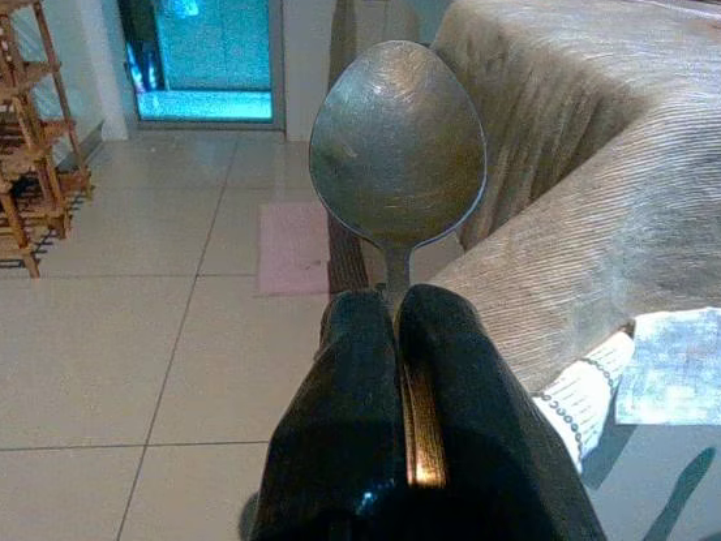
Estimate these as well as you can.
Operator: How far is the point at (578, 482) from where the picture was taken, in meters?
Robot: 0.063 meters
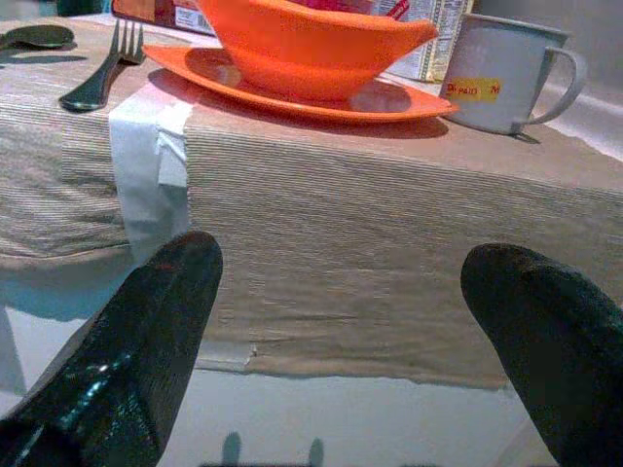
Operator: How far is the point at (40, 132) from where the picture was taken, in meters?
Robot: 0.186 meters
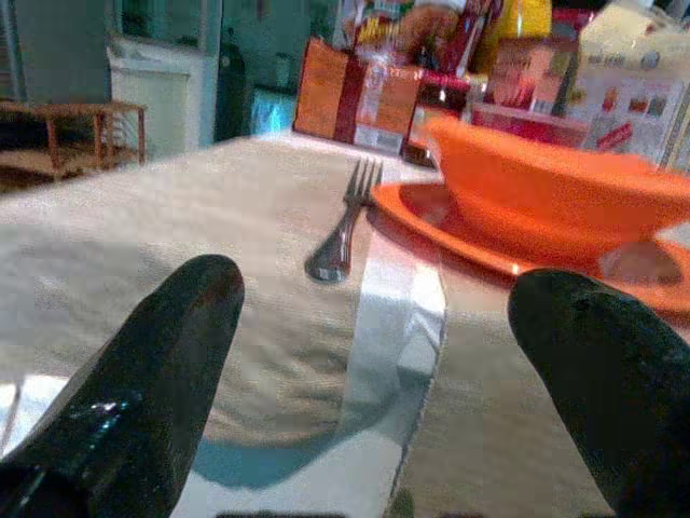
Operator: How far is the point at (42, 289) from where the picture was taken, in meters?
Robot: 0.207 meters
